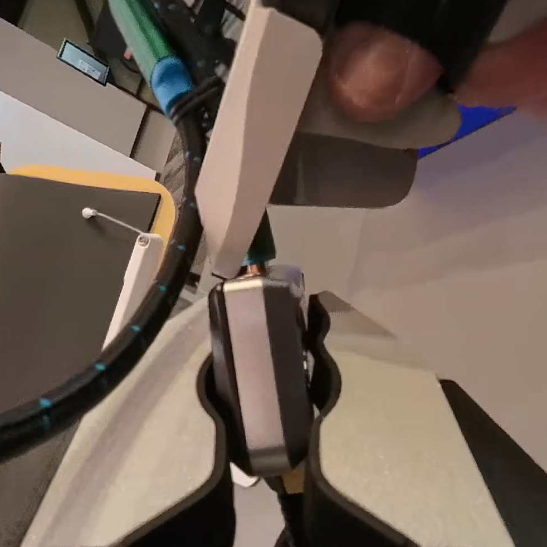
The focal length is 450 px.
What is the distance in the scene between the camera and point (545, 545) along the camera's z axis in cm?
5.8

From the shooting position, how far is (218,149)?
0.107 metres

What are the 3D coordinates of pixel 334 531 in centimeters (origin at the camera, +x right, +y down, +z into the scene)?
(0.9, 4.1, 6.5)

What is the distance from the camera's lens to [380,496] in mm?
65

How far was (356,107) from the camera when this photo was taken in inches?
4.26

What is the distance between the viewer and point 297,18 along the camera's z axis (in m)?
0.096

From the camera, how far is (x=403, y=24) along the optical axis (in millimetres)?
101

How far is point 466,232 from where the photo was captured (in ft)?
1.131

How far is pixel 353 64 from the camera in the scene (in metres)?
0.104

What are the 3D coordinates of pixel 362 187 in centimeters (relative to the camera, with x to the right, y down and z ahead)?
(2.8, -2.6, 14.9)

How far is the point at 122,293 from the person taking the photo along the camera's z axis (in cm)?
42.0
